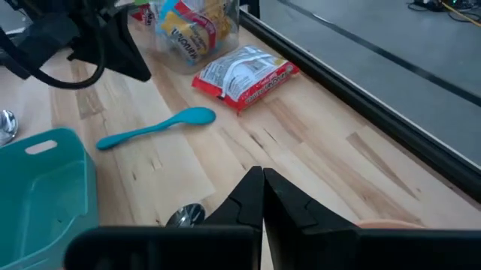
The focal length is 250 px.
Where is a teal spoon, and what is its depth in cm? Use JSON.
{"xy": [198, 115], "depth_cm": 36.1}
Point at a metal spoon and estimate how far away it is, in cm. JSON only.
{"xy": [12, 122], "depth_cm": 38.2}
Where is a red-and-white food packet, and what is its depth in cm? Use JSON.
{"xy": [246, 73], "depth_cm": 35.9}
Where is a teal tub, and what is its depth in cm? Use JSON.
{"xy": [49, 211], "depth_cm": 28.9}
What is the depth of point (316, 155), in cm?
30.9
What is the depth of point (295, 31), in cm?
219.7
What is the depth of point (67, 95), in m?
0.439
